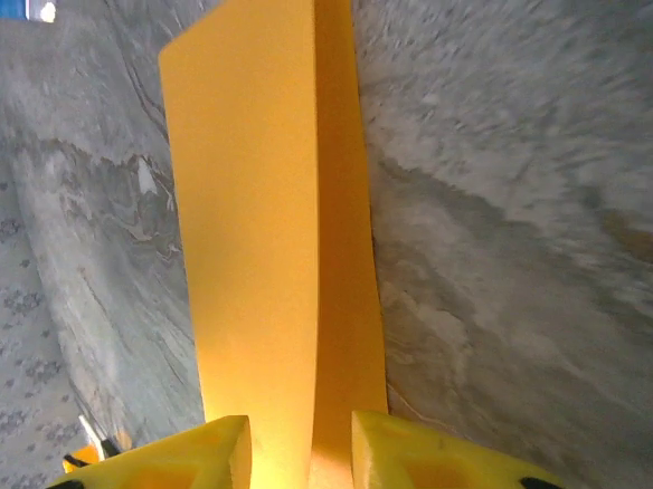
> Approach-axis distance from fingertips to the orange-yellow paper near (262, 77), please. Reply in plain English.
In the pointing direction, the distance still to close between the jaws and the orange-yellow paper near (262, 77) is 2.2 inches.
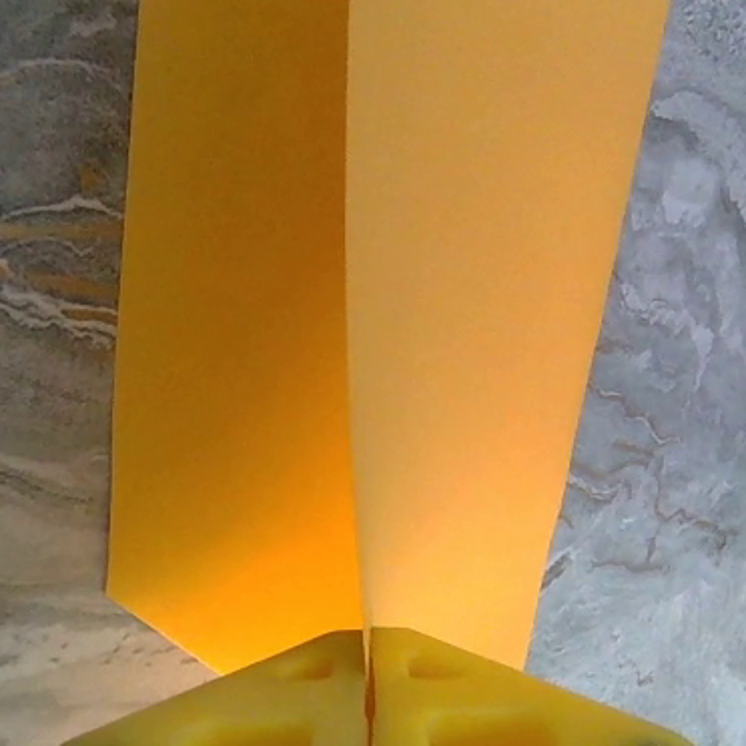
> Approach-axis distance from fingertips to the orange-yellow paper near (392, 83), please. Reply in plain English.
In the pointing direction, the distance still to close between the jaws and the orange-yellow paper near (392, 83) is 1.1 inches.
